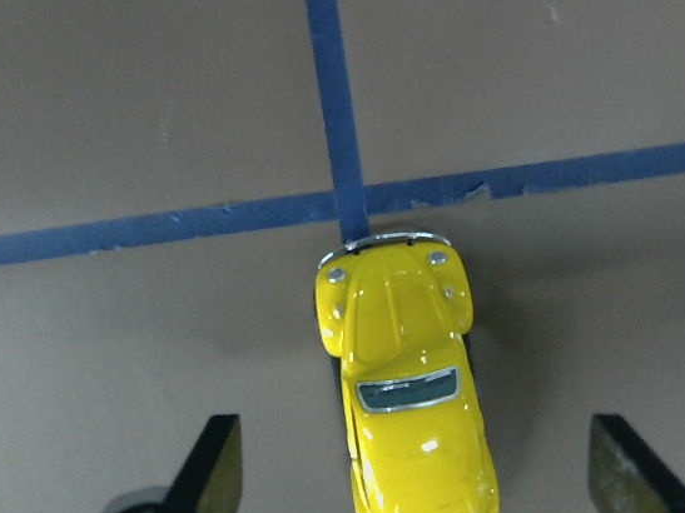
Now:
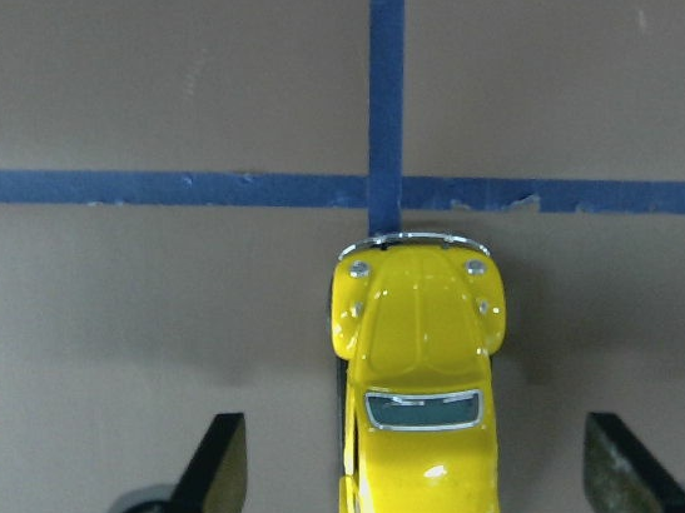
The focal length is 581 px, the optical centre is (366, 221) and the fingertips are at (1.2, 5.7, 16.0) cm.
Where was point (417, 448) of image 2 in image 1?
[407, 425]
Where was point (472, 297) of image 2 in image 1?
[438, 285]
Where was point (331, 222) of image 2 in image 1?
[307, 236]
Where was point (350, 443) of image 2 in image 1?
[350, 429]
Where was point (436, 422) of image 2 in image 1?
[420, 399]
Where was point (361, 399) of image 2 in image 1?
[353, 390]
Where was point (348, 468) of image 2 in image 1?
[352, 451]
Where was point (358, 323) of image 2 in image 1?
[342, 323]
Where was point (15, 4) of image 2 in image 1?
out of view
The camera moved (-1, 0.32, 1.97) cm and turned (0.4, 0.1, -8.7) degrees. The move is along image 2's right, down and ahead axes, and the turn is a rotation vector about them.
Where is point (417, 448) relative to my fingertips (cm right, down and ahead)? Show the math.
Same point in image 1: (407, 425)
Lens distortion: small
Without the rotation = (407, 425) rotated by (-0.4, -0.1, 8.7) degrees = (374, 433)
Disparity in x = 374 - 417 = -43 px
Pixels from centre = 374 - 366 = 8 px
Depth = (focal length * move right - pixels from centre * move ahead) / disparity = (581 * (-1) - 8 * 1.97) / (-43) = (-581 - 15.76) / (-43) = -596.76 / (-43) = 13.9 cm
Right of the camera = (x - centre x) * depth / focal length = (417 - 366) * 13.9 / 581 = 1.2 cm
Down from the camera = (y - centre y) * depth / focal length = (448 - 221) * 13.9 / 581 = 5.4 cm
From the fingertips = (right, down, depth) - fingertips = (1.2, 5.4, 13.9) - (1.2, 5.7, 16.0) = (0.0, -0.3, -2.1) cm
Between the fingers? yes
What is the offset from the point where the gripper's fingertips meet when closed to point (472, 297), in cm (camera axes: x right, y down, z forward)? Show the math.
Same point in image 1: (438, 285)
Lens distortion: small
Without the rotation = (438, 285) rotated by (-0.4, -0.1, 8.7) degrees = (426, 299)
Disparity in x = 426 - 472 = -46 px
Pixels from centre = 426 - 366 = 60 px
Depth = (focal length * move right - pixels from centre * move ahead) / disparity = (581 * (-1) - 60 * 1.97) / (-46) = (-581 - 118.2) / (-46) = -699.2 / (-46) = 15.2 cm
Right of the camera = (x - centre x) * depth / focal length = (472 - 366) * 15.2 / 581 = 2.8 cm
Down from the camera = (y - centre y) * depth / focal length = (297 - 221) * 15.2 / 581 = 2.0 cm
From the fingertips = (right, down, depth) - fingertips = (2.8, 2.0, 15.2) - (1.2, 5.7, 16.0) = (1.6, -3.7, -0.8) cm
Between the fingers? no
